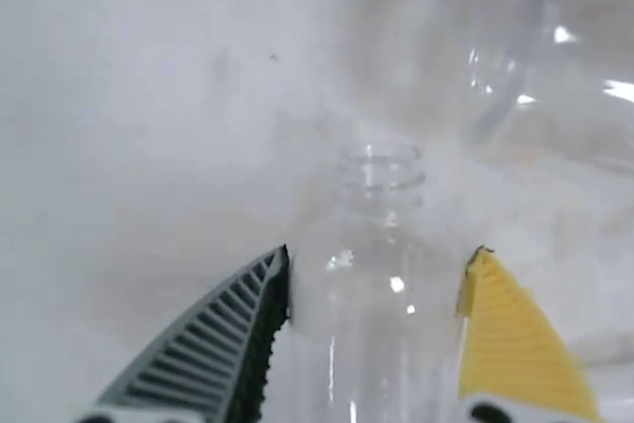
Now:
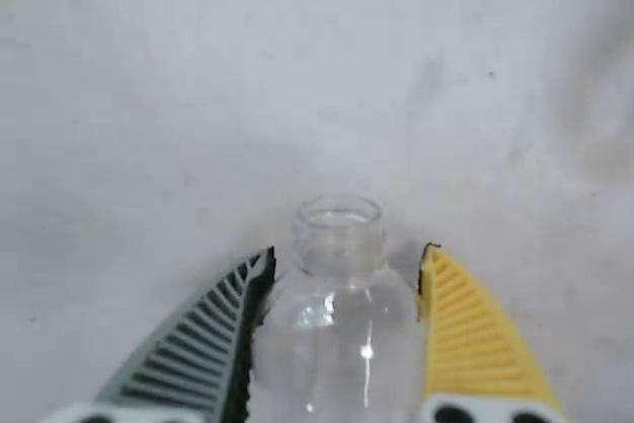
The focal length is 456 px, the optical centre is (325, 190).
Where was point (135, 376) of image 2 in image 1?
on the gripper
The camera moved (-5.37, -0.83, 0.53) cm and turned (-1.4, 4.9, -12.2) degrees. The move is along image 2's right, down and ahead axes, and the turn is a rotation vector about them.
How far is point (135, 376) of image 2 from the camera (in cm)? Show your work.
Same point in image 1: it moves with the camera, so can't triangulate
Depth ~ 8.5 cm
